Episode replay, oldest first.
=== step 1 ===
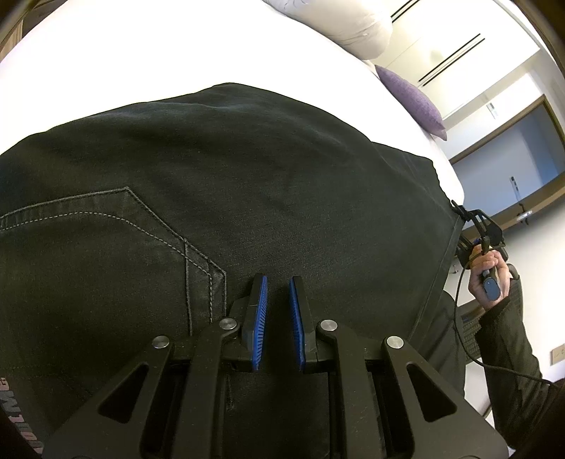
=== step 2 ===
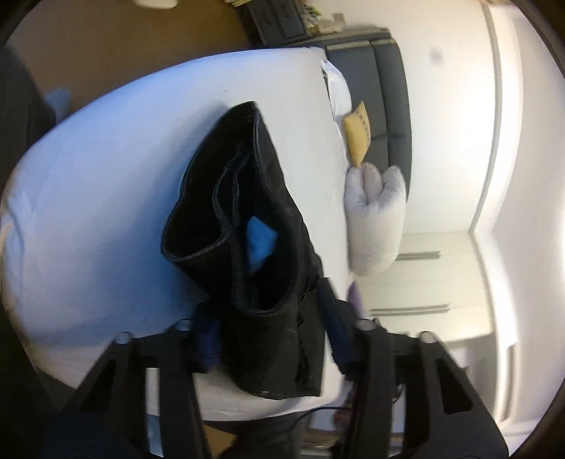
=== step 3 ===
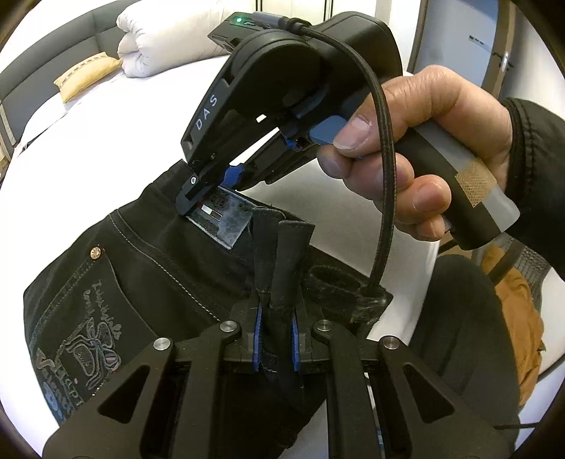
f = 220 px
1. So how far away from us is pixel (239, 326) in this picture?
about 7.9 cm
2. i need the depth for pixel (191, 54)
about 66.3 cm
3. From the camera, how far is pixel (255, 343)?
about 7.3 cm
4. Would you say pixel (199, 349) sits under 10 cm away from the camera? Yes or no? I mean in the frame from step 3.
yes
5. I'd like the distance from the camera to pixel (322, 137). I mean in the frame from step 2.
about 84.1 cm
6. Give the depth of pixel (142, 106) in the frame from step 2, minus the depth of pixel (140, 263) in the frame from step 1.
2.9 cm
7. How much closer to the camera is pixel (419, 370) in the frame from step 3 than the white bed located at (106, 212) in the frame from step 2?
5.7 cm
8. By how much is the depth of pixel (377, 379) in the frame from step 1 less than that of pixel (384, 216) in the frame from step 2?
110.6 cm
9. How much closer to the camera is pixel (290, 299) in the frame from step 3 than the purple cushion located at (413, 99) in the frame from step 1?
58.6 cm
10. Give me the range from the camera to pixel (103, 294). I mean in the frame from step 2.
about 9.9 cm
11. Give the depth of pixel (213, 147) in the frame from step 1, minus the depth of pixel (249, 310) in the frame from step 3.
4.3 cm
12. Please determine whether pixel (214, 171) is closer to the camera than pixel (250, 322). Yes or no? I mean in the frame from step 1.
no
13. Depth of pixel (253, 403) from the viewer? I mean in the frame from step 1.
about 9.0 cm
